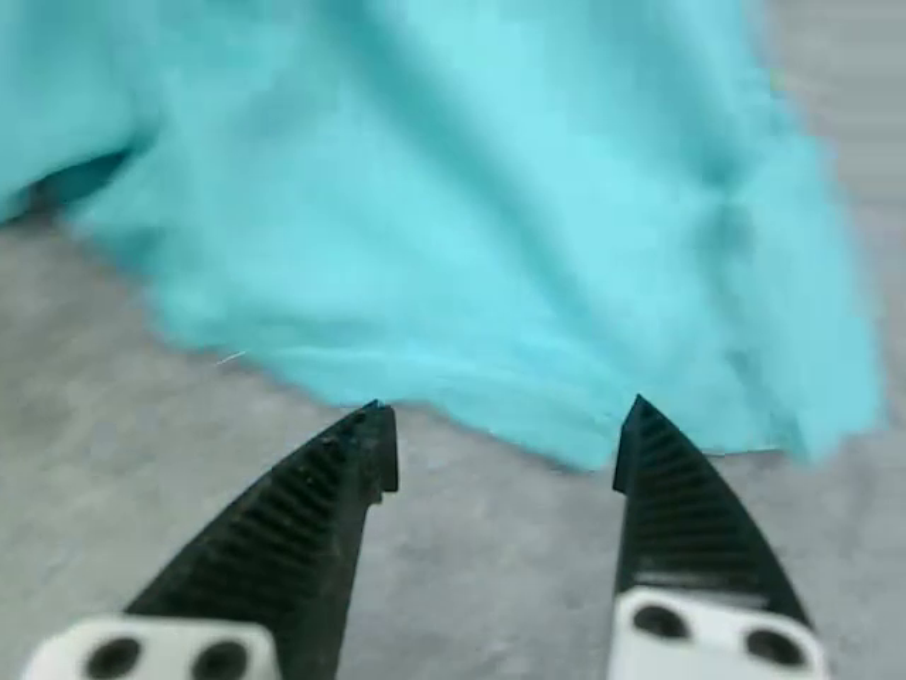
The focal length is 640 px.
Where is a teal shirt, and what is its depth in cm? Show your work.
Location: (467, 213)
Edge pixels: (77, 235), (848, 235)
Apparent size = 848 − 77 = 771 px
Physical size ≈ 26.5 cm
Depth = focal length × physical size ÷ apparent size = 640 × 26.5 ÷ 771 = 22.0 cm
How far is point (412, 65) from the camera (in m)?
0.200
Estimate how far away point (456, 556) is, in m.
0.246
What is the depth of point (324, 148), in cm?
20.1
